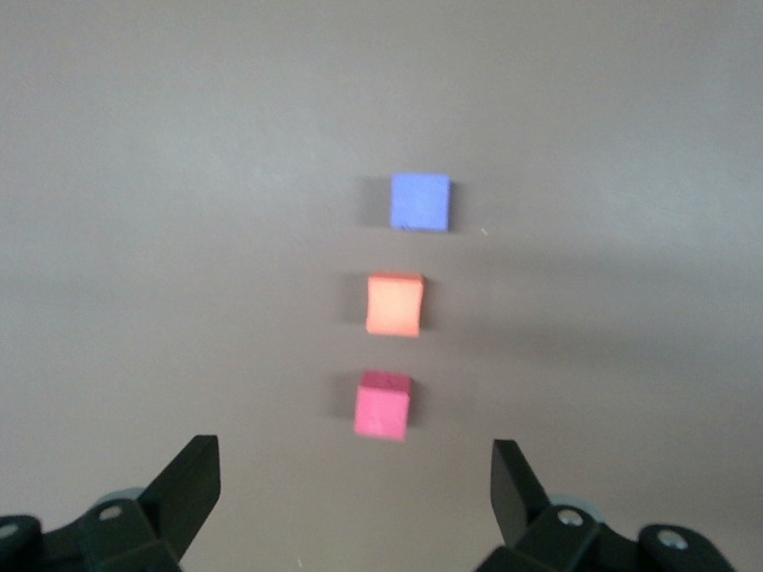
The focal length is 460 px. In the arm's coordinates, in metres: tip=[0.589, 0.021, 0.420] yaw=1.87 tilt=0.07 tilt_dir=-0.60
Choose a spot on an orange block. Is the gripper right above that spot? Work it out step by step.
Orange block: pixel (396, 304)
Going straight down, the gripper lands at: (395, 301)
Offset right in the image ≈ 0.001 m
Offset up in the image ≈ -0.003 m
Image right, in the arm's axes = (cos(yaw), sin(yaw)) = (cos(1.87), sin(1.87)) = (-0.295, 0.956)
Image up, in the arm's axes = (-sin(yaw), cos(yaw)) = (-0.956, -0.295)
Move = offset right · image right + offset up · image up = 0.001 · (-0.295, 0.956) + (-0.003) · (-0.956, -0.295) = (0.003, 0.002) m
Target = tip + move = (0.589, 0.021) + (0.003, 0.002) = (0.592, 0.023) m
Length of the move = √(0.003² + 0.002²) = 0.004 m
Lined up (within 0.02 m)? 0.004 < 0.02, so yes
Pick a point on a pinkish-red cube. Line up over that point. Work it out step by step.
Pinkish-red cube: pixel (384, 406)
Going straight down, the gripper lands at: (395, 301)
Offset right in the image ≈ -0.015 m
Offset up in the image ≈ -0.126 m
Image right, in the arm's axes = (cos(yaw), sin(yaw)) = (cos(1.87), sin(1.87)) = (-0.295, 0.956)
Image up, in the arm's axes = (-sin(yaw), cos(yaw)) = (-0.956, -0.295)
Move = offset right · image right + offset up · image up = -0.015 · (-0.295, 0.956) + (-0.126) · (-0.956, -0.295) = (0.125, 0.023) m
Target = tip + move = (0.589, 0.021) + (0.125, 0.023) = (0.714, 0.044) m
Length of the move = √(0.125² + 0.023²) = 0.127 m
Lined up before the move (within 0.02 m)? 0.127 ≥ 0.02, so no
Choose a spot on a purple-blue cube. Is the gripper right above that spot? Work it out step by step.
Purple-blue cube: pixel (421, 203)
Going straight down, the gripper lands at: (395, 301)
Offset right in the image ≈ 0.030 m
Offset up in the image ≈ 0.111 m
Image right, in the arm's axes = (cos(yaw), sin(yaw)) = (cos(1.87), sin(1.87)) = (-0.295, 0.956)
Image up, in the arm's axes = (-sin(yaw), cos(yaw)) = (-0.956, -0.295)
Move = offset right · image right + offset up · image up = 0.030 · (-0.295, 0.956) + 0.111 · (-0.956, -0.295) = (-0.115, -0.004) m
Target = tip + move = (0.589, 0.021) + (-0.115, -0.004) = (0.474, 0.017) m
Length of the move = √((-0.115)² + (-0.004)²) = 0.115 m
Lined up (within 0.02 m)? 0.115 ≥ 0.02, so no
